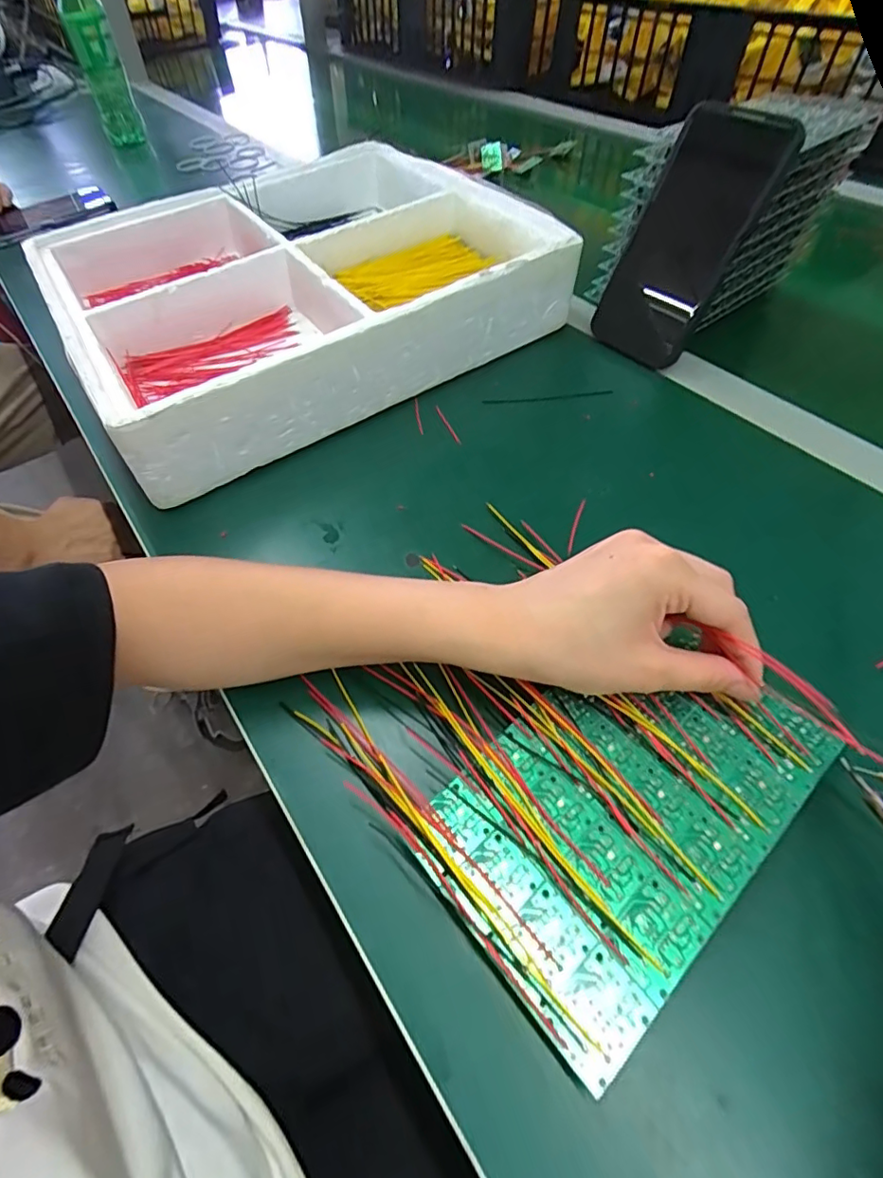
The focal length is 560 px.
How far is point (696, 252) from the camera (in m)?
0.409
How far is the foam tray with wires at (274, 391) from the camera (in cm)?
50.3
